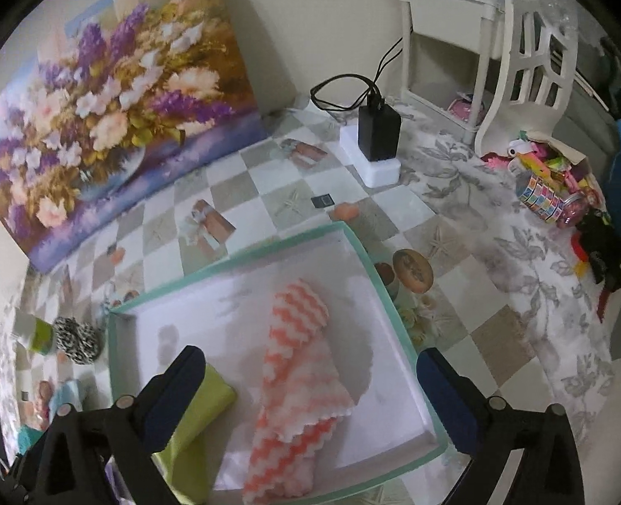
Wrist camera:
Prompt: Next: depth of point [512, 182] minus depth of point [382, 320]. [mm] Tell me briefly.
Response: About 91 mm.

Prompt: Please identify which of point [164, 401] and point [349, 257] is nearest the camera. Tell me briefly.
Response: I'd say point [164, 401].

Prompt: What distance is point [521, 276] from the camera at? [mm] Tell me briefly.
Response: Its depth is about 227 mm.

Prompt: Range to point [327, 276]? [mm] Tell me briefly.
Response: I'd say 253 mm.

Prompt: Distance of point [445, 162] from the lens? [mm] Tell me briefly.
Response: Depth: 339 mm.

